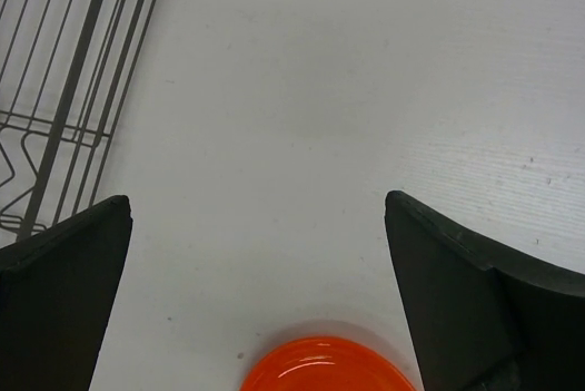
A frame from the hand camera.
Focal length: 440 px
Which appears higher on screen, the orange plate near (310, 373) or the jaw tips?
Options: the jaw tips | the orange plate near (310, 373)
the jaw tips

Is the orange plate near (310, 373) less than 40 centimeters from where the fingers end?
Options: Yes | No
Yes

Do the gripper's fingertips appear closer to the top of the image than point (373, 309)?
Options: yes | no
yes

